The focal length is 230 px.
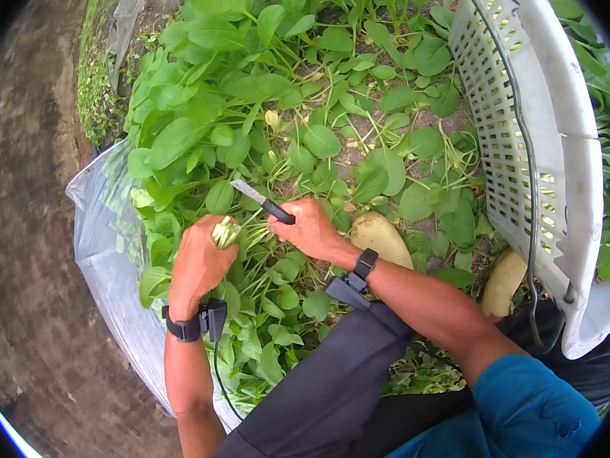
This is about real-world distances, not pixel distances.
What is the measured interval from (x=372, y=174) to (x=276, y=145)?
0.216 m

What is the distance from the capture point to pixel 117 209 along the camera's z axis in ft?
2.686

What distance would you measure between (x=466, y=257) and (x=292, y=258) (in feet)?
1.140

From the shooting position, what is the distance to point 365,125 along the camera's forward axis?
374mm

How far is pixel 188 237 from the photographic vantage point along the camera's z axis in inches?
11.98

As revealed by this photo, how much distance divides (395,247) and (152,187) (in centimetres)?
43.3

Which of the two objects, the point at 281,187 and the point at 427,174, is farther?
the point at 281,187

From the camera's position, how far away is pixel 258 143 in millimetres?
444

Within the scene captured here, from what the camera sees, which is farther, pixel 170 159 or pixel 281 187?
pixel 281 187

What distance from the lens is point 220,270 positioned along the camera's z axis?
1.022 feet

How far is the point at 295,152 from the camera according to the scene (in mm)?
404

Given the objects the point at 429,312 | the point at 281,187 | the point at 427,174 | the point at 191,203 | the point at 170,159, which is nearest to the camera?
the point at 429,312

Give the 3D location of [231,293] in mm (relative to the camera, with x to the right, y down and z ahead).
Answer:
(-122, 108, 367)

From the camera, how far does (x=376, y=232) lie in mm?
401

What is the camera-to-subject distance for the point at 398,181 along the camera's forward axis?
35.6cm

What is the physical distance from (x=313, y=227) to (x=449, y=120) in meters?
0.298

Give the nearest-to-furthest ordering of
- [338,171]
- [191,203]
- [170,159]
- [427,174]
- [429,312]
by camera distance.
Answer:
1. [429,312]
2. [170,159]
3. [427,174]
4. [338,171]
5. [191,203]

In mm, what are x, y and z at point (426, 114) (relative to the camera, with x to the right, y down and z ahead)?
(206, -192, 322)

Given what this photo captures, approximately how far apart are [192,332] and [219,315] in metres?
0.050

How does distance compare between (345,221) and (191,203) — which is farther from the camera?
(191,203)

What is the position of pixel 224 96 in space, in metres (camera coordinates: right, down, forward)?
(-0.131, -0.218, 0.323)

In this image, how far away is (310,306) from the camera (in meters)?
0.470

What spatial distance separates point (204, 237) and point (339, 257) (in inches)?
7.79
